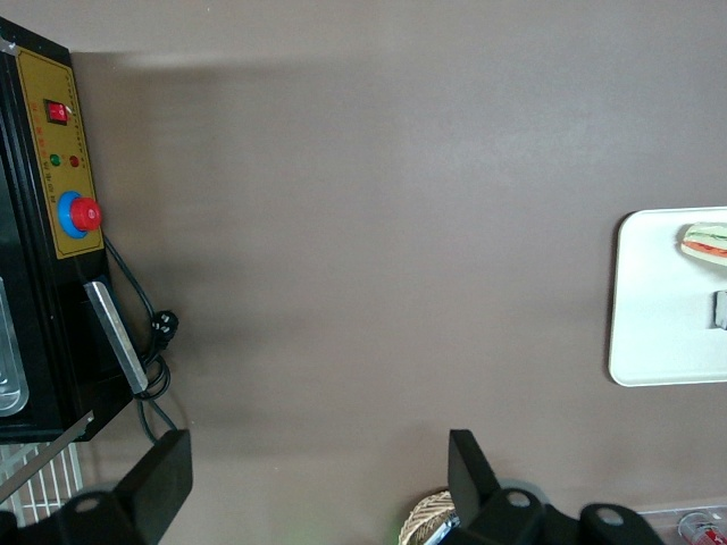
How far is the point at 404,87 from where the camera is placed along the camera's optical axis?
0.567 m

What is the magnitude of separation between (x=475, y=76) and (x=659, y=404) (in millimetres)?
557

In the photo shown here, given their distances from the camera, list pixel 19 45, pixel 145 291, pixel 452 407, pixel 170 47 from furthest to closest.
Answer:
pixel 452 407 > pixel 145 291 > pixel 170 47 > pixel 19 45

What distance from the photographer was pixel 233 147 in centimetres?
57.7

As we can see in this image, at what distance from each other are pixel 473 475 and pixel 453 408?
580 millimetres

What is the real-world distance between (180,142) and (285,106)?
147 millimetres

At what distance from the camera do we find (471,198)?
0.595 metres

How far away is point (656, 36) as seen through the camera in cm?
55.9

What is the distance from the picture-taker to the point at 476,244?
0.609 meters

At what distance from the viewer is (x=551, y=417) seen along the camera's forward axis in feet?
2.194

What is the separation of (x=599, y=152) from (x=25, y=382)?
2.441 feet

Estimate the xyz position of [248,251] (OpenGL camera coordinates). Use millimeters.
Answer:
(-163, 37, -604)

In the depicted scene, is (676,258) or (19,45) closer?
(19,45)

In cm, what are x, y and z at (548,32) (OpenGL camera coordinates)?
(23.0, 31.2, -55.5)

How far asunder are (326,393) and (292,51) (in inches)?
18.46

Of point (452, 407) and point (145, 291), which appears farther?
point (452, 407)

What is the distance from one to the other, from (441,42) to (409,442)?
56.3 centimetres

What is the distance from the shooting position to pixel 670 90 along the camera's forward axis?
0.574 meters

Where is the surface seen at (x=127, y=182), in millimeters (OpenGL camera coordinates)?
(-316, 128, -580)

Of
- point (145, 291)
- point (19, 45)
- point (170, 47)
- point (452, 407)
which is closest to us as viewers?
point (19, 45)

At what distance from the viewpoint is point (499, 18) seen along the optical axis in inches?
21.69

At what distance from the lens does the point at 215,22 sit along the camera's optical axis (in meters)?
0.549

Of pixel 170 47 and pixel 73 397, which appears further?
pixel 170 47
